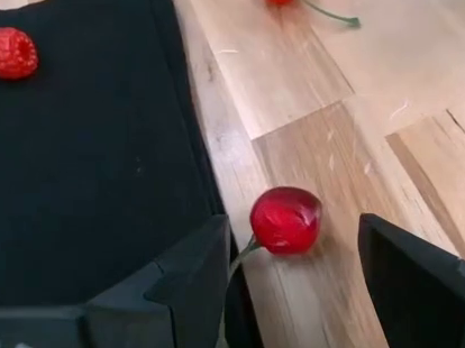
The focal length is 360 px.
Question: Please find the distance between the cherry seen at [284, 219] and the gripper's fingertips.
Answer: That's about 6 mm.

